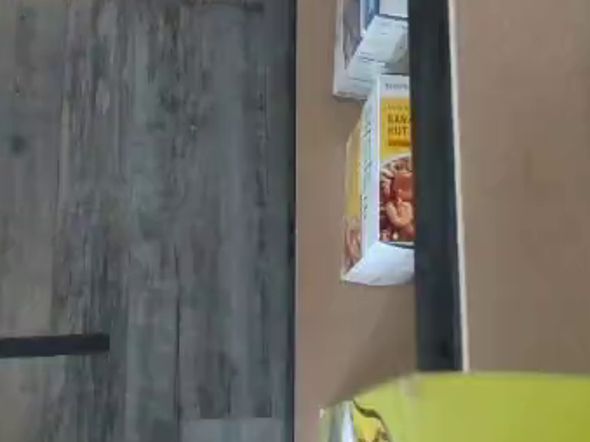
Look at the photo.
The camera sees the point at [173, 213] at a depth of 1042 millimeters.
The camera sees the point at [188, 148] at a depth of 1058 millimeters.
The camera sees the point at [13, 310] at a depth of 1012 millimeters.
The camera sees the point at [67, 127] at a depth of 1053 millimeters.
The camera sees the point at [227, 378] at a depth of 1013 millimeters.
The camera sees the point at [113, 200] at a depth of 1041 millimeters.
